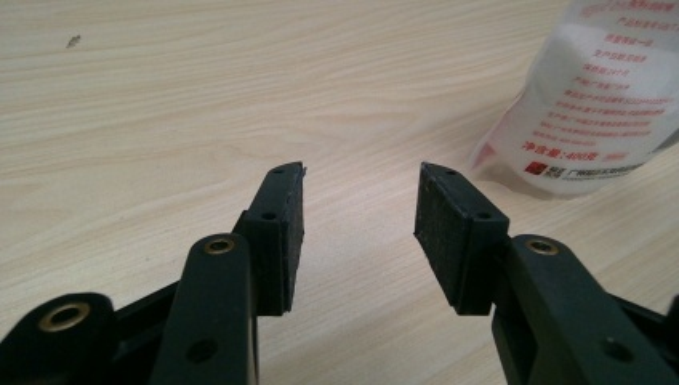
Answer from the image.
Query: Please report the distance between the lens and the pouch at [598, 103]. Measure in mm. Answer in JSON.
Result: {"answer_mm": 146}
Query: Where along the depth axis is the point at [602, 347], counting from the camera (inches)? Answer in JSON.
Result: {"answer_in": 2.0}
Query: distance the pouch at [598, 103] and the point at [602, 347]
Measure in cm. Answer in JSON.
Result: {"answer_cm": 13.3}
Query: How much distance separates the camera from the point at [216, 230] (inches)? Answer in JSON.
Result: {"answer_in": 6.4}
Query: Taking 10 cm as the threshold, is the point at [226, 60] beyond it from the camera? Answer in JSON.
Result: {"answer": true}
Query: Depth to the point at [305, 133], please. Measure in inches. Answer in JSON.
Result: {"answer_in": 8.2}
